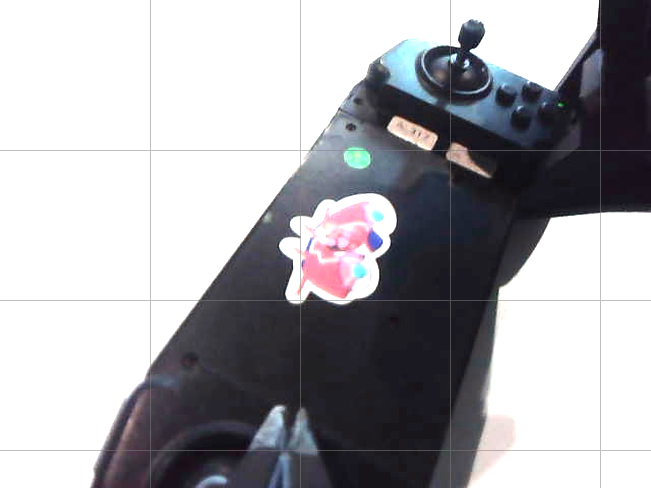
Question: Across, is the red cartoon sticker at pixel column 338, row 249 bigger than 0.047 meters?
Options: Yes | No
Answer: No

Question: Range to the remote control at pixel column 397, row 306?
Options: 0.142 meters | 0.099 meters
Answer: 0.142 meters

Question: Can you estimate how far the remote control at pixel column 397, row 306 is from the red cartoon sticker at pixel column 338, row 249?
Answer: 0.026 meters

